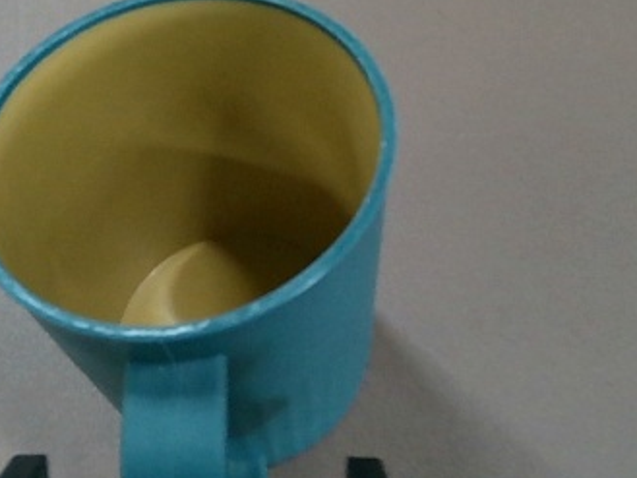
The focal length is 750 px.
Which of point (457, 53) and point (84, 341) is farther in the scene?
point (457, 53)

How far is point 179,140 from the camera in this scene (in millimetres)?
190

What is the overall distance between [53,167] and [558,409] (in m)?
0.146

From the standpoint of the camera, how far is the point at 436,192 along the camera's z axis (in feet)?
0.817

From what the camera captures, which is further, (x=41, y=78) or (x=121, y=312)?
(x=121, y=312)

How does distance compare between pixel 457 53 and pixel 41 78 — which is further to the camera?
pixel 457 53

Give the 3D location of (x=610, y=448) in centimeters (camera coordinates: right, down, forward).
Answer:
(7.6, 5.5, 20.4)

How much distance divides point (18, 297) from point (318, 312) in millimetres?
50

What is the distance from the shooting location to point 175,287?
22.6 cm

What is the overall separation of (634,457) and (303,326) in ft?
0.395

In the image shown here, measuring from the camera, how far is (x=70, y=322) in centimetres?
11.8

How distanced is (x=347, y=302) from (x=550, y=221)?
4.95 inches

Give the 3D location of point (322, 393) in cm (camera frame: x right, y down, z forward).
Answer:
(0.0, 3.2, 15.7)

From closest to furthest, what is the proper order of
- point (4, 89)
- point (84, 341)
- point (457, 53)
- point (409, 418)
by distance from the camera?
point (84, 341), point (4, 89), point (409, 418), point (457, 53)

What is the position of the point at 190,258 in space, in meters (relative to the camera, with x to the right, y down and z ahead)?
(-0.040, 0.006, 0.230)

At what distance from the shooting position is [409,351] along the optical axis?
0.722 feet

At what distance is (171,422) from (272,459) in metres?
0.062

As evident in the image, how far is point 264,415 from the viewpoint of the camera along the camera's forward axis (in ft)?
0.479

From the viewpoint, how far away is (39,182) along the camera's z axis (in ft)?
0.526

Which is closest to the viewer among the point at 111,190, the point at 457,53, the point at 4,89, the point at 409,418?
the point at 4,89

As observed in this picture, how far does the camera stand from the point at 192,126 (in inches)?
7.38

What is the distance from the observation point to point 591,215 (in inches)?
9.55
